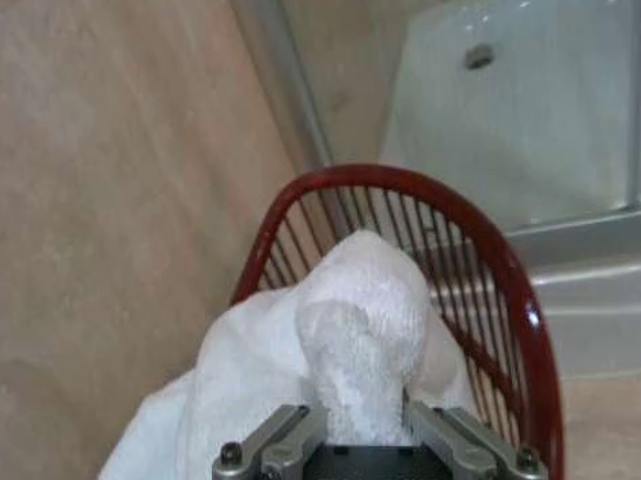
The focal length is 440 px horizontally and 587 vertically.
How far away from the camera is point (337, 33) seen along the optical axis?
0.480m

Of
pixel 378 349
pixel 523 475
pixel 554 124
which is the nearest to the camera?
pixel 523 475

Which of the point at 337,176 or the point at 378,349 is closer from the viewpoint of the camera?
the point at 378,349

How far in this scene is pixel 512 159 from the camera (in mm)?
497

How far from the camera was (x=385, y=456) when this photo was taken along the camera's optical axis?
0.137 metres

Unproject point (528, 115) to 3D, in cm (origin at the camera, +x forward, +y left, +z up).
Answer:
(46.9, -22.7, 10.1)

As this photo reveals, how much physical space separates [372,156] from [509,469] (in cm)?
44.3

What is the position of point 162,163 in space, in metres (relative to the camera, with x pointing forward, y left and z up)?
(0.354, 0.124, 0.045)

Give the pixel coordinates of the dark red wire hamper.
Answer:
(499, 286)

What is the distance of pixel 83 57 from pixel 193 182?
111 millimetres

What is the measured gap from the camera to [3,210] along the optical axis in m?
0.249

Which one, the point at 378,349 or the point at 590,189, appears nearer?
the point at 378,349

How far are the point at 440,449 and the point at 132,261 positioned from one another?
0.836ft

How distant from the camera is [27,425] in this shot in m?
0.249

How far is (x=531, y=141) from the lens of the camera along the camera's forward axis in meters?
0.481

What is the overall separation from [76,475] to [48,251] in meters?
0.103

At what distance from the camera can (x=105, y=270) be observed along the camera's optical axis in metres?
0.300

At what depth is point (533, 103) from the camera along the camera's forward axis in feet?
1.512
